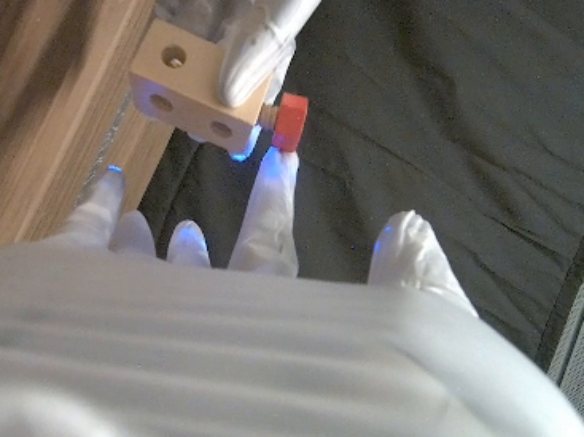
I want to know how far the point at <202, 196> is from the camera. Use cm. Number only.
61.4
I want to know how far the block near <193, 89> is from the camera. Use cm. Number only.
15.3
I want to know how far the point at <451, 172> is from the camera. Use cm. Number only.
74.4
I want to know how far the point at <430, 56> is from the camera. Use cm. Number only.
73.4
I want to know how far the point at <500, 105> is from the camera. Use cm. Number only.
77.0
I want to know how far the point at <355, 96> is from the camera. Use cm. Number only.
69.8
Along the viewing direction, how far away is the point at <303, 210>, in cm? Number only.
67.0
